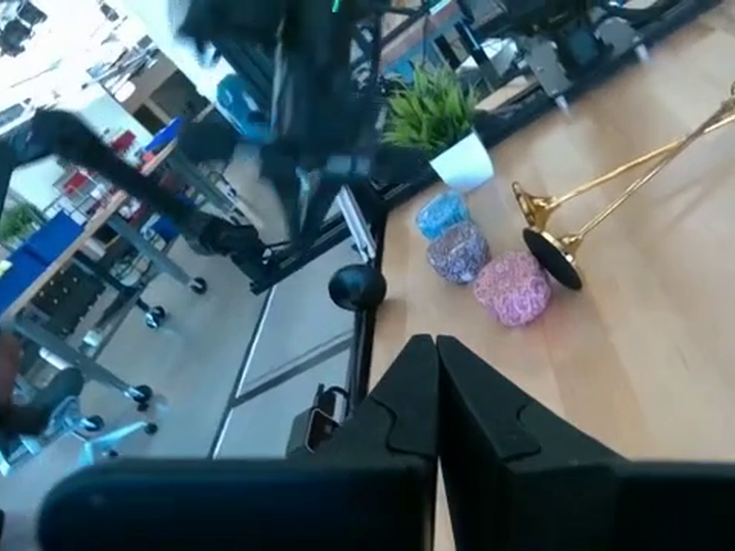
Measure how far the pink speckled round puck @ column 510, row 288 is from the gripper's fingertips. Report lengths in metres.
About 0.311 m from the pink speckled round puck @ column 510, row 288.
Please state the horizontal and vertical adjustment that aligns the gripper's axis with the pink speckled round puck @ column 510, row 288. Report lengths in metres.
Aligning the claw with the pink speckled round puck @ column 510, row 288 in the tool frame takes 0.087 m to the right and 0.101 m down.
